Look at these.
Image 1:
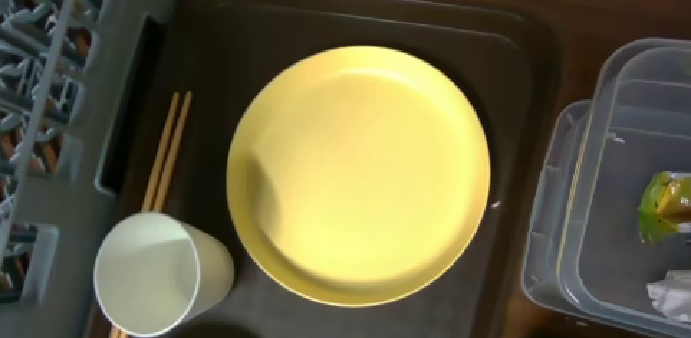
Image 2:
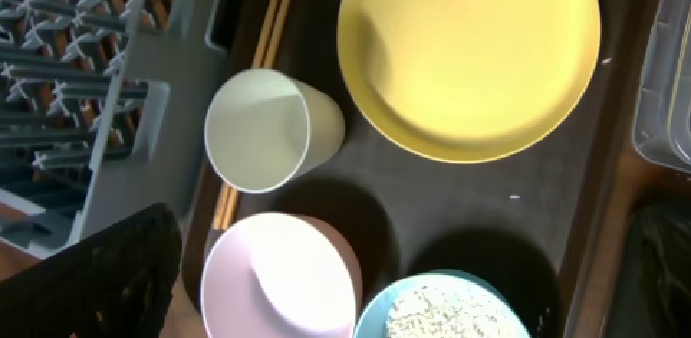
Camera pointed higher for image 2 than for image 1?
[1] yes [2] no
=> [2]
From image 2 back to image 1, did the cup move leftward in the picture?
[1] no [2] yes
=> [2]
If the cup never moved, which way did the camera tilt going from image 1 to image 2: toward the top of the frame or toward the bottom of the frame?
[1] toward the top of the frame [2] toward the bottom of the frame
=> [2]
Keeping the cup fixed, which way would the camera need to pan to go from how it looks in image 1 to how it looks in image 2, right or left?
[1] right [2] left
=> [2]
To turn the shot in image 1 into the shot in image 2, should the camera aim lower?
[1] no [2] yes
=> [2]
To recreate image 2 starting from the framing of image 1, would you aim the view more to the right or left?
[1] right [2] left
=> [2]
